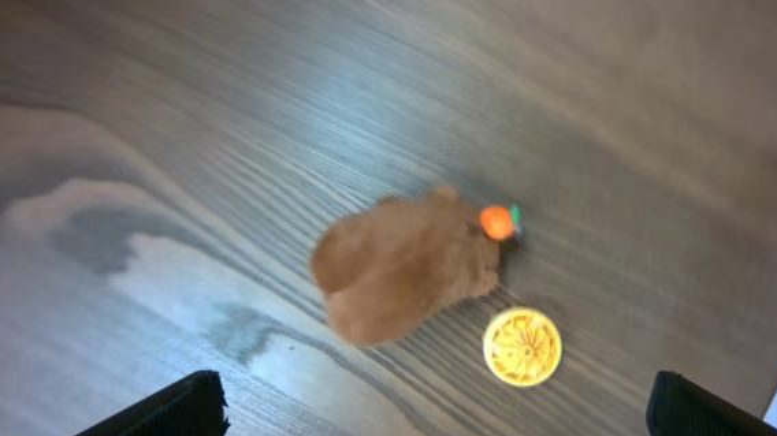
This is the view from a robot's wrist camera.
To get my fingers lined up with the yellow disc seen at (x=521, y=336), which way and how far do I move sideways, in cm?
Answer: 5.5 cm right.
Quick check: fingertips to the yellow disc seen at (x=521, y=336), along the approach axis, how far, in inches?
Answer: About 6.4 in.
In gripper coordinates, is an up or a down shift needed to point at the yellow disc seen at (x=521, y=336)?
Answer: Down.
